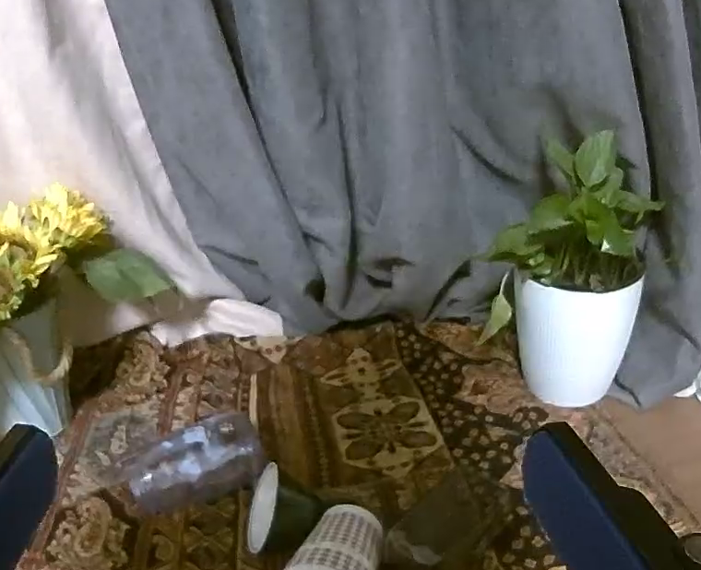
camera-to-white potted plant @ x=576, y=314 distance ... 51.2 cm
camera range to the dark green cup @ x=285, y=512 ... 41.3 cm
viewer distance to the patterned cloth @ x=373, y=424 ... 58.7 cm
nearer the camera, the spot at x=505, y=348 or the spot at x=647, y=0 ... the spot at x=647, y=0
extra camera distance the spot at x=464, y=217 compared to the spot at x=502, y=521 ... 19.4 cm
